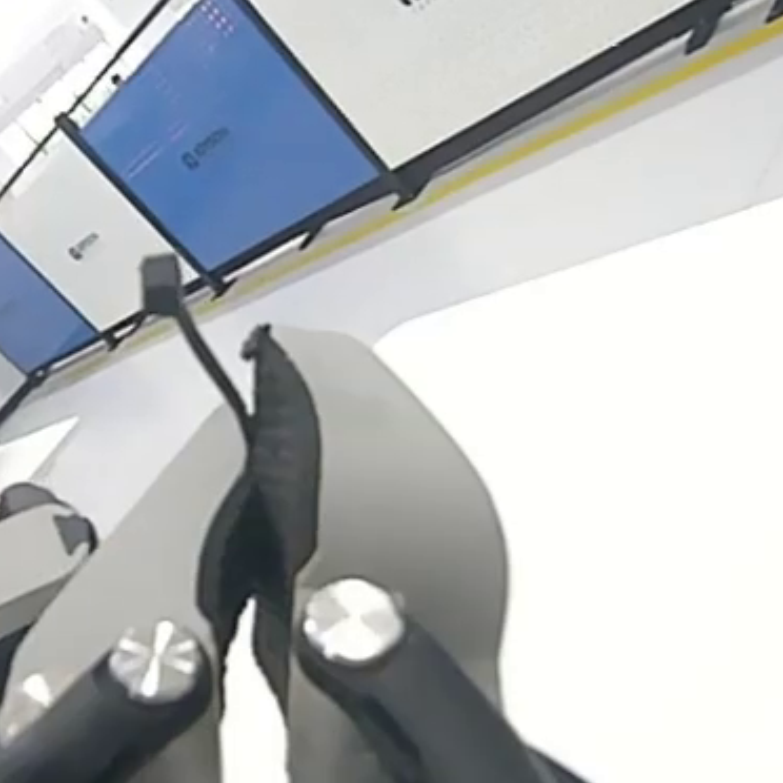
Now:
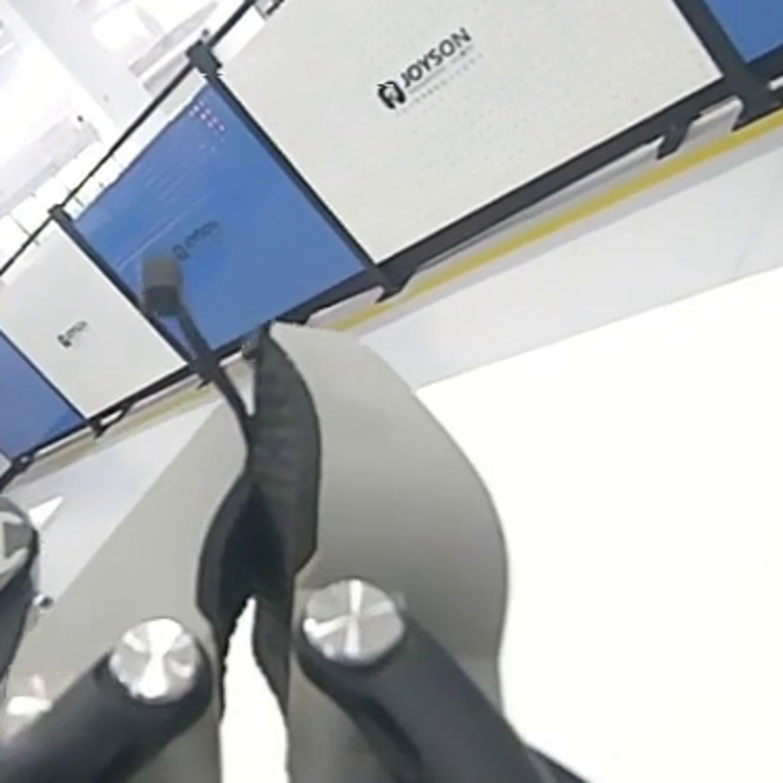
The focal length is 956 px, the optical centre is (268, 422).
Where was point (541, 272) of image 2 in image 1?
[561, 176]
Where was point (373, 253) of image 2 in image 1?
[389, 159]
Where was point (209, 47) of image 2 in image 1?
out of view
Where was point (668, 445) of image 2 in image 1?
[693, 379]
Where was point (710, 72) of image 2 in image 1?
out of view
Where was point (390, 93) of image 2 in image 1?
out of view
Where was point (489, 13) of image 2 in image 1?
out of view
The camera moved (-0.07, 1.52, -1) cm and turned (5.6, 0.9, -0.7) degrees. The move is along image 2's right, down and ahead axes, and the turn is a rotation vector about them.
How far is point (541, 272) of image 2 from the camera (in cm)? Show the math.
In image 1: (561, 176)
Lens distortion: small
Without the rotation = (561, 176) rotated by (-5.6, -0.9, 0.7) degrees = (541, 278)
Parallax in y = 278 - 272 = 6 px, too small to triangulate
Depth ≈ 242.4 cm
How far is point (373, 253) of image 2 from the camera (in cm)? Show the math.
In image 1: (389, 159)
Lens distortion: small
Without the rotation = (389, 159) rotated by (-5.6, -0.9, 0.7) degrees = (374, 259)
Parallax in y = 259 - 253 = 6 px, too small to triangulate
Depth ≈ 325.3 cm
